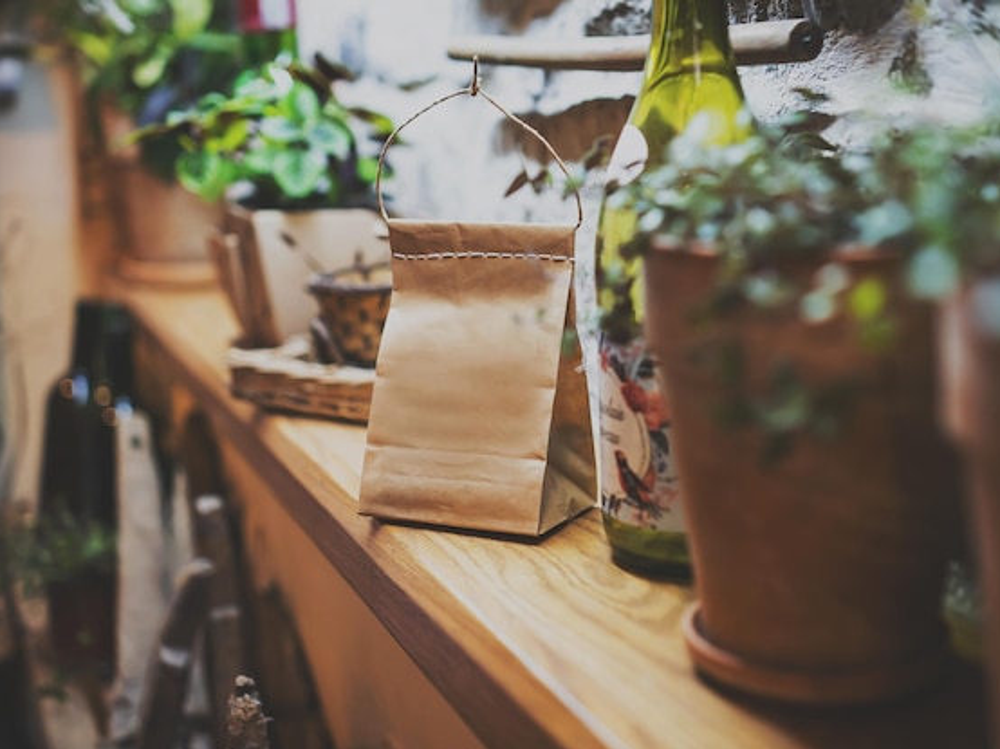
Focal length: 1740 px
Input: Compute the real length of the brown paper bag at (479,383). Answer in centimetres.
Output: 16.9 cm
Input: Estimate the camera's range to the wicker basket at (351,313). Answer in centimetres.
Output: 124.9 cm
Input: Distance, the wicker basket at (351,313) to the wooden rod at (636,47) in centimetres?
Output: 32.7 cm
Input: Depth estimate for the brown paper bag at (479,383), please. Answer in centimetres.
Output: 96.7 cm
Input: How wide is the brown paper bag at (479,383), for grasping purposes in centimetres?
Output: 11.5 cm
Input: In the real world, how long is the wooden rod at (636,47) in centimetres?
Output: 22.5 cm
